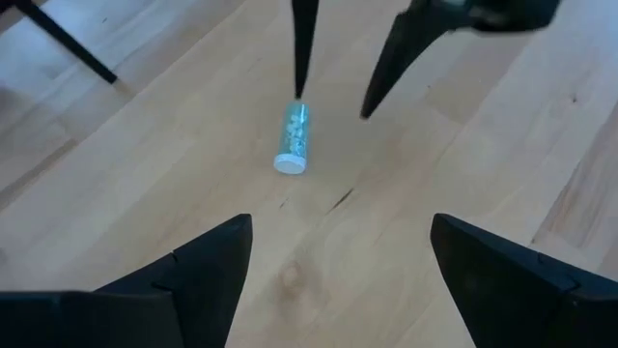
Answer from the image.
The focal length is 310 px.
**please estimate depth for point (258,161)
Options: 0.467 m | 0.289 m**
0.289 m

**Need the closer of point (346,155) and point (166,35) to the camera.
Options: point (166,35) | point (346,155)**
point (346,155)

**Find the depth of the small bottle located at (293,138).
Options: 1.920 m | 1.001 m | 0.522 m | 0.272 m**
0.272 m

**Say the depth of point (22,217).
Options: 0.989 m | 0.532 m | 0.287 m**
0.287 m

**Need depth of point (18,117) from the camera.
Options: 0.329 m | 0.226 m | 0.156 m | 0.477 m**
0.329 m

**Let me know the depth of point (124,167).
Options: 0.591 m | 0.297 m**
0.297 m

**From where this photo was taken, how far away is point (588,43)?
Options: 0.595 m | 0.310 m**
0.310 m

